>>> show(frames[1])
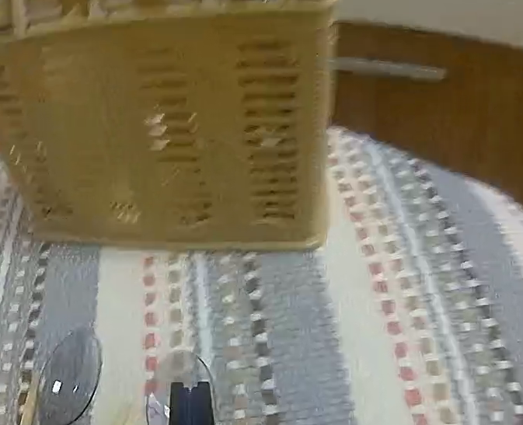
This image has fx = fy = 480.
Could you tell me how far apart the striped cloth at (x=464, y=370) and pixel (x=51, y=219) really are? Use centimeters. 24.7 centimetres
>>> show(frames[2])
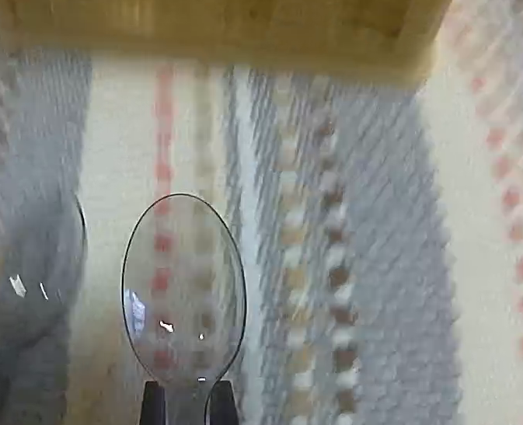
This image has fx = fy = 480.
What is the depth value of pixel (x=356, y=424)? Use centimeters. 12.8 centimetres
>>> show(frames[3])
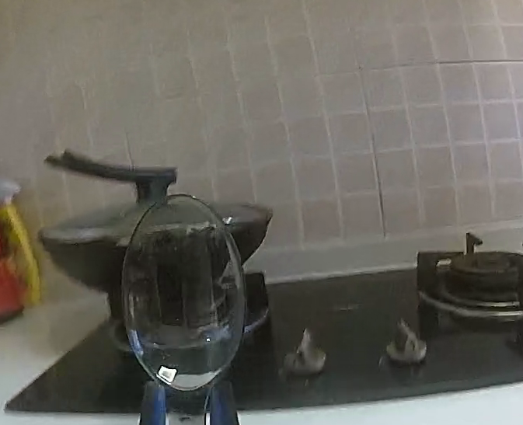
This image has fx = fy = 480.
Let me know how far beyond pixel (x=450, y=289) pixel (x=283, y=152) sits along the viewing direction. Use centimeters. 28.9 centimetres
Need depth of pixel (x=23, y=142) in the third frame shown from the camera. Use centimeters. 90.7 centimetres
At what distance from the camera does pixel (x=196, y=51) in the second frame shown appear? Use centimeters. 17.5 centimetres
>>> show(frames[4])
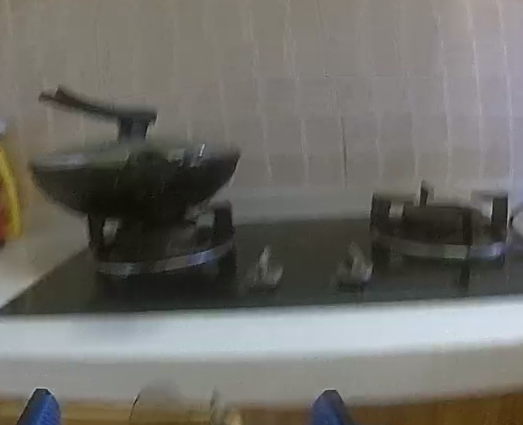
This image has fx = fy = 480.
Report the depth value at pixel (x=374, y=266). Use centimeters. 56.7 centimetres
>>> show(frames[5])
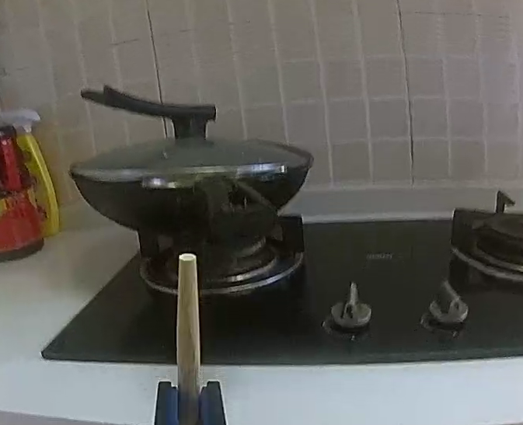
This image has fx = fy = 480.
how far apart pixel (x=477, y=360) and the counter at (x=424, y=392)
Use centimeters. 7.3 centimetres
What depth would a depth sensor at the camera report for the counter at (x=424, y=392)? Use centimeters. 34.8 centimetres
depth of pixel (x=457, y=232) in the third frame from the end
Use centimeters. 84.9 centimetres
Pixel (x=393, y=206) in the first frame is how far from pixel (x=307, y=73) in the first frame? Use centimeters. 13.0 centimetres
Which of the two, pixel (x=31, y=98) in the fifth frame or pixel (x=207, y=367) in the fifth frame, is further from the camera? pixel (x=31, y=98) in the fifth frame
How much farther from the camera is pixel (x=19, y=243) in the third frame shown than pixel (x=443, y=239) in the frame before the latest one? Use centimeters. 24.5 centimetres
